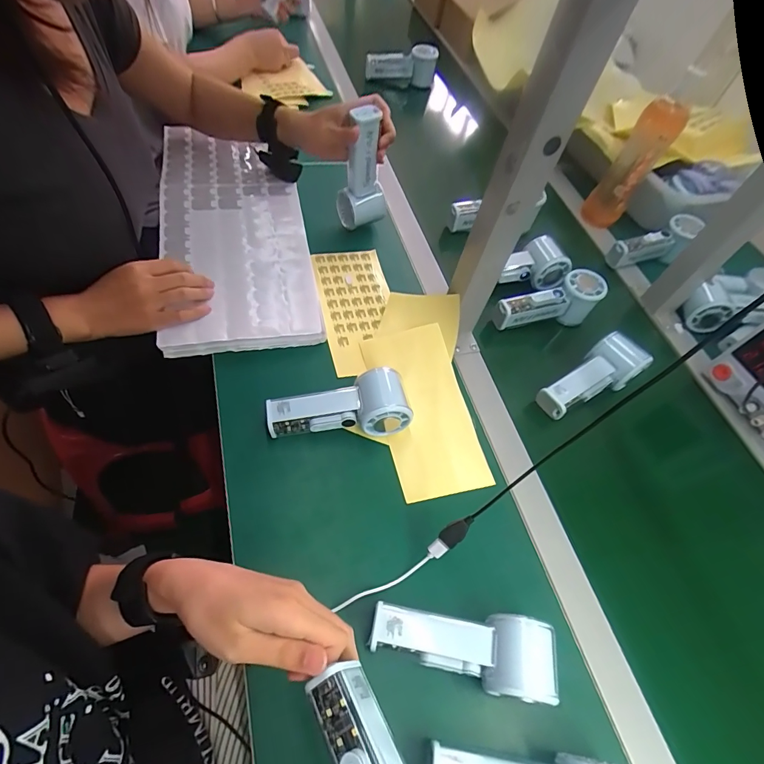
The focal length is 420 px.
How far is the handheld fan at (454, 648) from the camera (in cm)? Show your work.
Edges: (371, 628), (556, 667)
Physical size ≈ 15.8 cm
Size in pixels = √((556 - 371)² + (667 - 628)²) = 189 px
Distance = focal length × physical size / size in pixels = 420 × 15.8 / 189 = 35.1 cm
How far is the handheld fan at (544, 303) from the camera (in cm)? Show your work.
Edges: (496, 329), (607, 283)
Physical size ≈ 16.8 cm
Size in pixels = √((607 - 496)² + (329 - 283)²) = 120 px
Distance = focal length × physical size / size in pixels = 420 × 16.8 / 120 = 58.8 cm
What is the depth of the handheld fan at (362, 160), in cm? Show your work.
Edges: (357, 107), (362, 226)
Physical size ≈ 16.3 cm
Size in pixels = √((362 - 357)² + (226 - 107)²) = 119 px
Distance = focal length × physical size / size in pixels = 420 × 16.3 / 119 = 57.5 cm
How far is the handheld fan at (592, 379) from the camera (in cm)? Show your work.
Edges: (548, 417), (636, 344)
Physical size ≈ 14.2 cm
Size in pixels = √((636 - 548)² + (417 - 344)²) = 114 px
Distance = focal length × physical size / size in pixels = 420 × 14.2 / 114 = 52.3 cm
